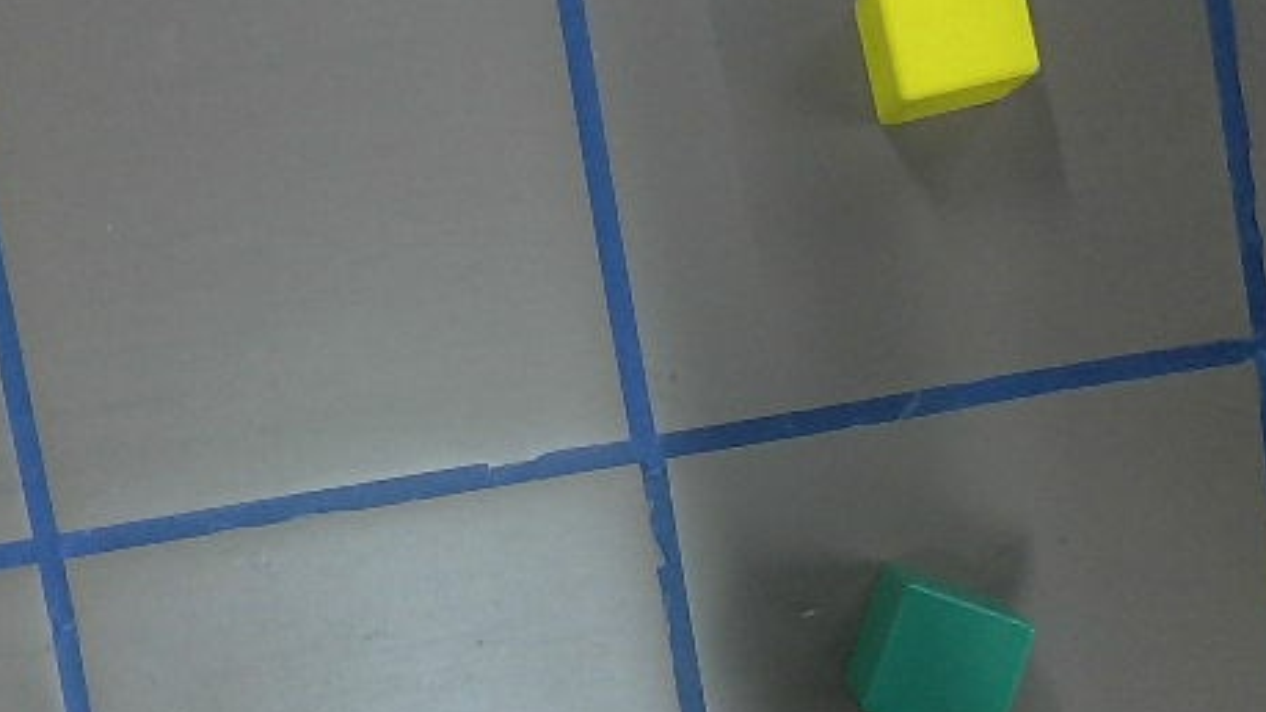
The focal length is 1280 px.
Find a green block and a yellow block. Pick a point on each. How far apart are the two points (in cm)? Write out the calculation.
Green block: at (941, 660), depth ≈ 44.7 cm
Yellow block: at (947, 31), depth ≈ 44.0 cm
Offset in the image plane ≈ 21.8 cm
Depth offset = 44.7 - 44.0 = 0.7 cm
Distance = √(offset in the image plane² + depth offset²) = √(21.8² + 0.7²) = 21.8 cm
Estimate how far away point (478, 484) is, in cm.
49.9
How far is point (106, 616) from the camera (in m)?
0.503
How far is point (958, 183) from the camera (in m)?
0.491
